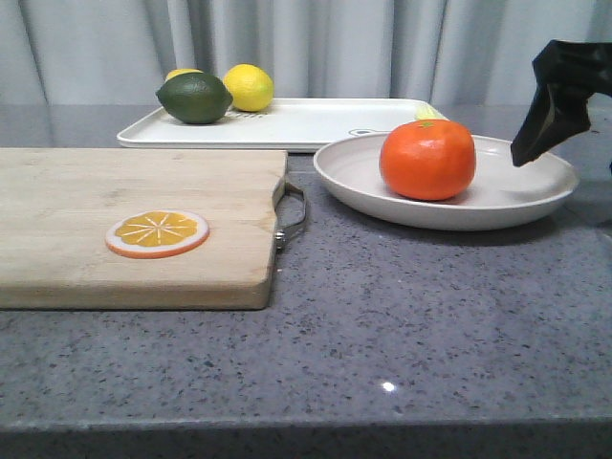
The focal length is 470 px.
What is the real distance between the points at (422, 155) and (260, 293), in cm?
16.3
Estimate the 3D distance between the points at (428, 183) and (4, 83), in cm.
71.3
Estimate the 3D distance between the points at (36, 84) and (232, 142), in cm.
45.2
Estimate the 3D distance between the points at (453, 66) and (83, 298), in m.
0.681
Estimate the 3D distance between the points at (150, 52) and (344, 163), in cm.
46.0
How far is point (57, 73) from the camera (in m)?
0.750
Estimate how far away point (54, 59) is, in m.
0.745
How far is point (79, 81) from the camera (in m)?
0.755
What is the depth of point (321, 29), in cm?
79.3
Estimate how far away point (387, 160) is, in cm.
34.6
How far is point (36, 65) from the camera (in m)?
0.733
